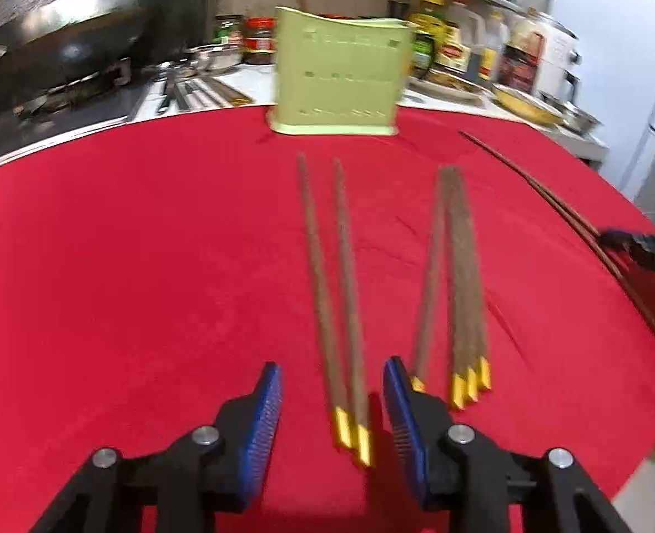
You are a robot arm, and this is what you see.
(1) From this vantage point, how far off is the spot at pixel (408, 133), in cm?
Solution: Close to 37.9 cm.
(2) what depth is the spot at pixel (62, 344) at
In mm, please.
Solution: 135 mm or so.
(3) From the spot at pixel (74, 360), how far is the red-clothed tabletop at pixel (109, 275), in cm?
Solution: ~5.8 cm
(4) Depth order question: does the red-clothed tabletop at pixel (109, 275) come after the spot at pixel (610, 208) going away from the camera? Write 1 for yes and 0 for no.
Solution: 0
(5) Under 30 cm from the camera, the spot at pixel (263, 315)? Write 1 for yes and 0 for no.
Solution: 1
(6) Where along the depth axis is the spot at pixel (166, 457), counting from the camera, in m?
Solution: Approximately 0.065 m.
